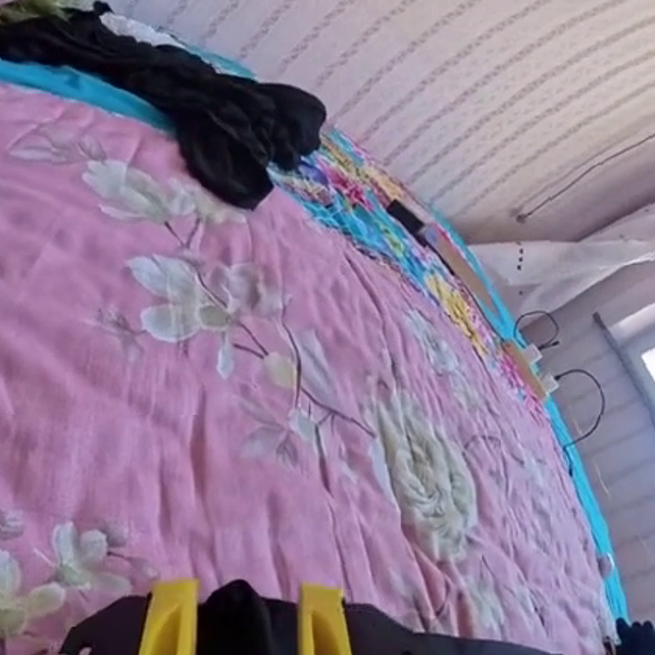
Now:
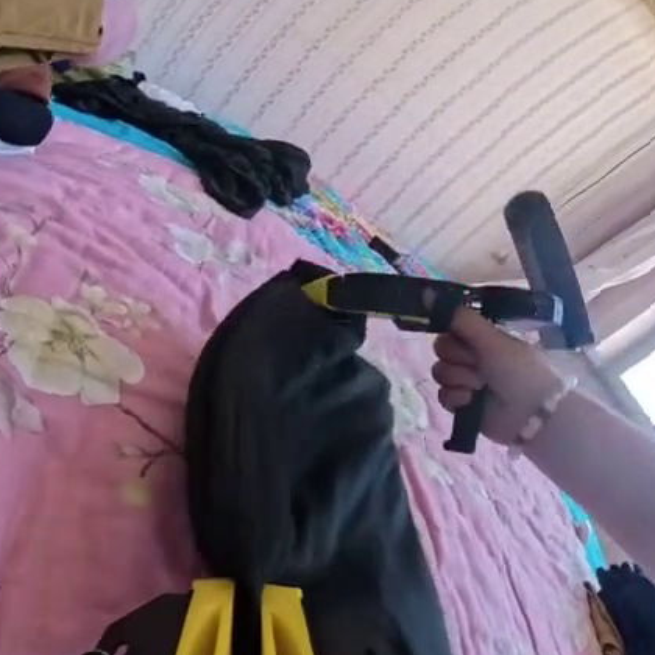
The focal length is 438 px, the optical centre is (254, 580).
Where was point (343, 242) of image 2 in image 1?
[361, 213]
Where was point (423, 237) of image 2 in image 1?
[438, 189]
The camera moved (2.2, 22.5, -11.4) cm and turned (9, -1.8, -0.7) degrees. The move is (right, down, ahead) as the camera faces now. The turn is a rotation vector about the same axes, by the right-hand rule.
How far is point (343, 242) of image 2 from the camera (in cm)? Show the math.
Match in image 1: (361, 213)
Lens distortion: too large to triangulate
Depth ≈ 88.0 cm
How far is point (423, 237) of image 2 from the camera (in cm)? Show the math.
Match in image 1: (438, 189)
Lens distortion: too large to triangulate
Depth ≈ 160.3 cm
